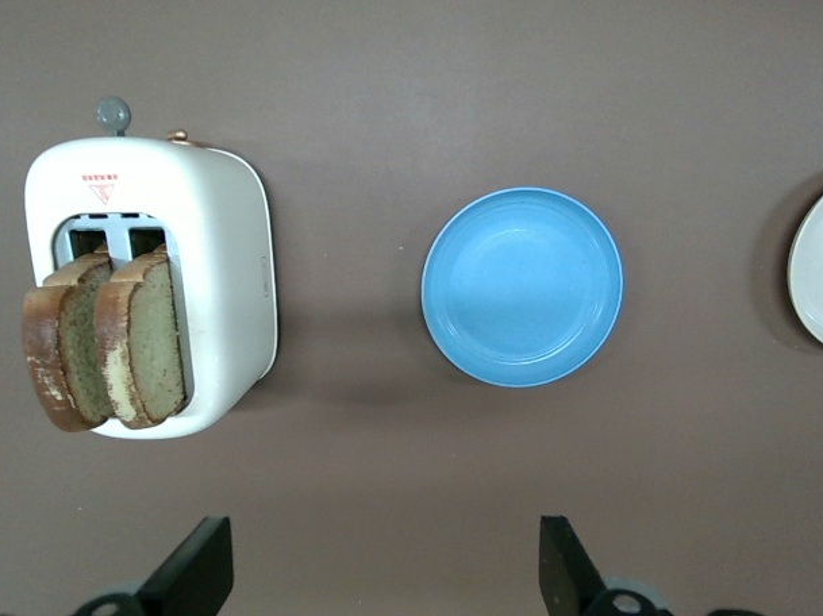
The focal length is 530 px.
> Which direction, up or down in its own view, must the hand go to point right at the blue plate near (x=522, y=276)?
Up
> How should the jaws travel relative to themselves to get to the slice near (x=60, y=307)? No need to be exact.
Left 204 mm; up 63 mm; forward 150 mm
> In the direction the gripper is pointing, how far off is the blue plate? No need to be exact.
About 373 mm
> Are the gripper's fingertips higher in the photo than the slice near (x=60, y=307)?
No
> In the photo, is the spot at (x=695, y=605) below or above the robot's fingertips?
Below
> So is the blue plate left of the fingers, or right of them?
Right
